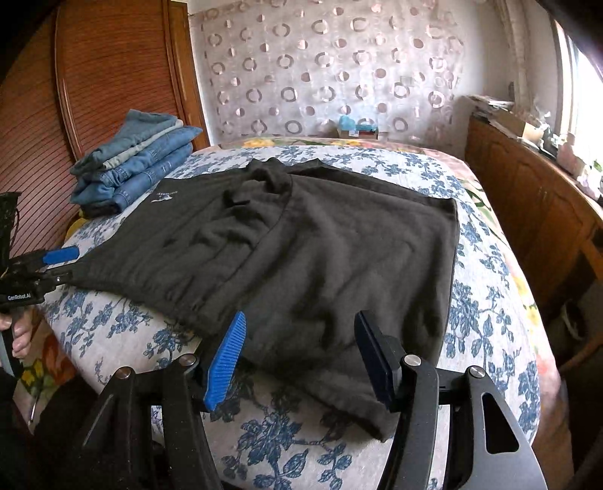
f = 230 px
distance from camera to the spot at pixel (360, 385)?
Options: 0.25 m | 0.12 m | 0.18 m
0.12 m
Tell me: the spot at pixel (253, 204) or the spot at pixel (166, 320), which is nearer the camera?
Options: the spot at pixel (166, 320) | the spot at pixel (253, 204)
the spot at pixel (166, 320)
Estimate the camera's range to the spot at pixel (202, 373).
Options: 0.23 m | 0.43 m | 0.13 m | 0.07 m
0.07 m
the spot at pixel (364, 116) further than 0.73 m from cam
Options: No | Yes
Yes
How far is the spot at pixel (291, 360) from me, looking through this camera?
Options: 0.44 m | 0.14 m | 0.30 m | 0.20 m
0.14 m
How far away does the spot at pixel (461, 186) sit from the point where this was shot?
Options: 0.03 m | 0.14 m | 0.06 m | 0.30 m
0.30 m
